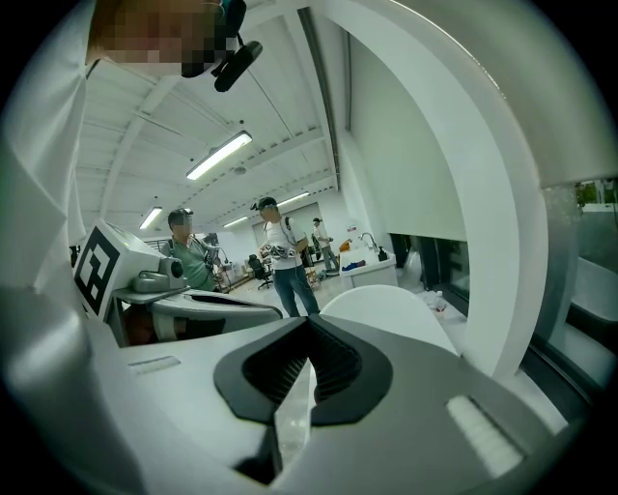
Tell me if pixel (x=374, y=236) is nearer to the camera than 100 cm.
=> no
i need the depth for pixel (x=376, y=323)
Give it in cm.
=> 93.3
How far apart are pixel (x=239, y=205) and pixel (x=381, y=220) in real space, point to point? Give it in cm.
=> 431.1
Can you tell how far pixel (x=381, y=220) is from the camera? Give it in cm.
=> 183.3
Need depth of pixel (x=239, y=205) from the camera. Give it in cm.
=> 447.4
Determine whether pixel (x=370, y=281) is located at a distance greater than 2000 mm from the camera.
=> no
